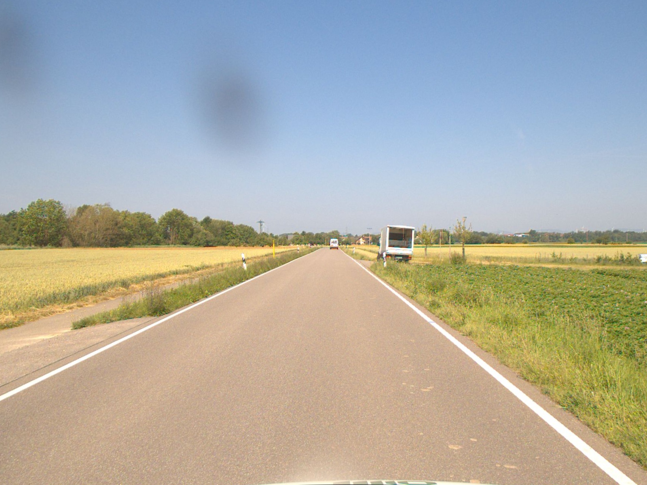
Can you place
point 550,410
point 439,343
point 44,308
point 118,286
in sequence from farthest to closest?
point 118,286
point 44,308
point 439,343
point 550,410

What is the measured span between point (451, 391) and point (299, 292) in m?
13.1

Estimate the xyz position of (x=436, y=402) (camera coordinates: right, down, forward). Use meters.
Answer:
(1.08, 1.45, 6.18)

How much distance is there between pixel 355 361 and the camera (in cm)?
838

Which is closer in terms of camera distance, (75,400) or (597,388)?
(597,388)

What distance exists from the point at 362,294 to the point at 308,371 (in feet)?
37.1

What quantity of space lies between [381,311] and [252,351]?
18.2ft

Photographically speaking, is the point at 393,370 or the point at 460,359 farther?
the point at 460,359

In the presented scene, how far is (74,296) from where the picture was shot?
2330cm

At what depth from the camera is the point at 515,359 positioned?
820cm

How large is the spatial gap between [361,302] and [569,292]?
7587 millimetres

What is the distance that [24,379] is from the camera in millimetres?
7974

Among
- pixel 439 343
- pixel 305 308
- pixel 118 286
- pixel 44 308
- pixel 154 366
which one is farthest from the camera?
pixel 118 286

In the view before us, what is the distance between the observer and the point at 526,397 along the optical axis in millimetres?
6451

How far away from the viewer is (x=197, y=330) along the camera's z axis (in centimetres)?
1176

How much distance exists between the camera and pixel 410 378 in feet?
23.8

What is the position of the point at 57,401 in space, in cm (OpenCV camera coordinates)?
(-269, 153, 673)

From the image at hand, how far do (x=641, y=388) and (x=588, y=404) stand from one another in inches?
20.1

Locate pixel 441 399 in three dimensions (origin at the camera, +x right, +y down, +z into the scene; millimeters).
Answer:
(1151, 1461, 6329)

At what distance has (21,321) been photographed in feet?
53.1

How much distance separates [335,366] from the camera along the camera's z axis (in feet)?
25.9

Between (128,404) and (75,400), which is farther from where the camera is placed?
(75,400)

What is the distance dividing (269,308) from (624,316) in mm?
7653
